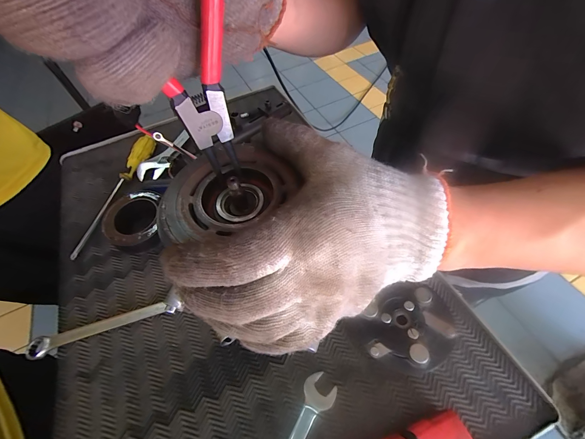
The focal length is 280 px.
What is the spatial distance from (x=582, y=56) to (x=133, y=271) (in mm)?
469

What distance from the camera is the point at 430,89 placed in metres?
0.23

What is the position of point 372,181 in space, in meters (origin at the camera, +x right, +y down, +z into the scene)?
(0.047, -0.022, 0.165)

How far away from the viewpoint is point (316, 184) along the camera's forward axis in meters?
0.16

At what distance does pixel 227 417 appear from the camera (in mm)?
276

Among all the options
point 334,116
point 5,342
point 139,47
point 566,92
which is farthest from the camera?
point 334,116

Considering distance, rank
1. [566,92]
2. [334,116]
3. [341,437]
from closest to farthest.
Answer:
[566,92]
[341,437]
[334,116]

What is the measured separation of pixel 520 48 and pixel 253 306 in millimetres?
217

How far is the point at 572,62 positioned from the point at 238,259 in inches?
8.03

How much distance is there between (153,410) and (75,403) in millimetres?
93

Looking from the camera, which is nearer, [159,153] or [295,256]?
[295,256]

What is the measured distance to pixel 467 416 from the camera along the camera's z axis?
10.35 inches

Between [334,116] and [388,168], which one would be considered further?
[334,116]

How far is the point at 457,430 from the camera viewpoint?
237 mm

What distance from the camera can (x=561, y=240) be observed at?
162 millimetres

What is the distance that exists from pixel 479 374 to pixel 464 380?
17 millimetres

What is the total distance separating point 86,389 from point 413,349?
0.35 meters

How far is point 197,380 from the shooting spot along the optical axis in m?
0.30

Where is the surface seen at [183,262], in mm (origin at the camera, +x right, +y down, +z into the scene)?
(-57, 22, 144)

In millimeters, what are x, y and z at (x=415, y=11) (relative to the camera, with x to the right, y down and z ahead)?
(86, -146, 195)

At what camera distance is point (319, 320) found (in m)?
0.17

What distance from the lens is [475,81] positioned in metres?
0.20

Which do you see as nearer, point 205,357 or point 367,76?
point 205,357
